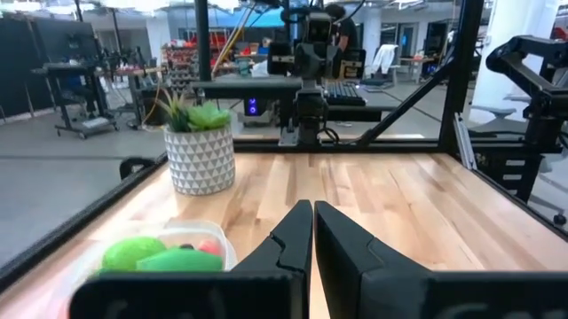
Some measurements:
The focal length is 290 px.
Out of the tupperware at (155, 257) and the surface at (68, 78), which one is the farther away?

the surface at (68, 78)

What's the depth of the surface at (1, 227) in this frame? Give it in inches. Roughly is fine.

75 in

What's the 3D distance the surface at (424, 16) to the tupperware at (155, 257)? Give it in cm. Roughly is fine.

516 cm

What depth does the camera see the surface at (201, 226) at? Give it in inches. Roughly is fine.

15 in

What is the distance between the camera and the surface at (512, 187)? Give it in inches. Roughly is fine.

30 in

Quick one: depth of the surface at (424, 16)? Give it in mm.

4333 mm

